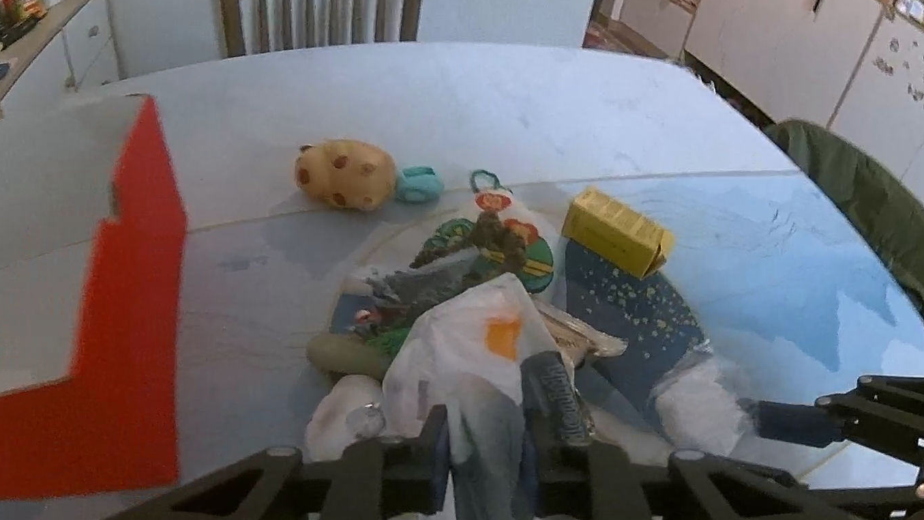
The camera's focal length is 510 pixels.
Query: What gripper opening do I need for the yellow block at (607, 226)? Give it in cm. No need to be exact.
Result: Somewhere near 4 centimetres.
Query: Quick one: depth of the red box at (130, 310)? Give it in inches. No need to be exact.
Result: Roughly 8 inches from the viewpoint.
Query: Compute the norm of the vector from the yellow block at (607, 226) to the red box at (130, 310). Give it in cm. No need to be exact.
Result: Close to 30 centimetres.
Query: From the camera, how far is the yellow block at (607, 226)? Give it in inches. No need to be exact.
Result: Somewhere near 14 inches.
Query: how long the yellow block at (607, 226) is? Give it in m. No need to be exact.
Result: I'd guess 0.08 metres.
